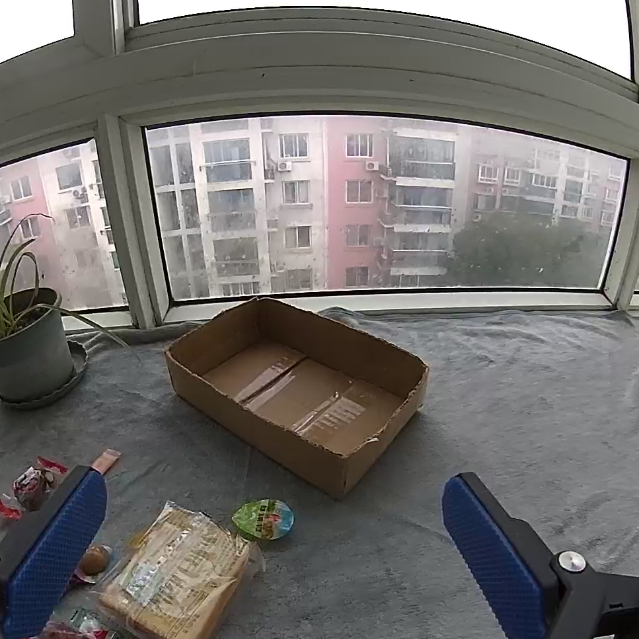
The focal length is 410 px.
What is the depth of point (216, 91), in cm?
40.7
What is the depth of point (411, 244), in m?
0.59
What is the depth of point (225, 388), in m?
0.49
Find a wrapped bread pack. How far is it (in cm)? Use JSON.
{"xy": [177, 577], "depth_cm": 25.8}
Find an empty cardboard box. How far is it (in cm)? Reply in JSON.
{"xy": [302, 396], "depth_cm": 47.1}
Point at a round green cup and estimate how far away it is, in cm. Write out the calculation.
Location: (263, 519)
Edges: (232, 519), (293, 519)
Size in the image = 293 - 232 = 61 px
Actual size ~ 5.1 cm
Distance = focal length * actual size / size in the image = 410 * 5.1 / 61 = 34.3 cm
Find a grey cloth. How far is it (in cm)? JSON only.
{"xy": [567, 442], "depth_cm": 37.2}
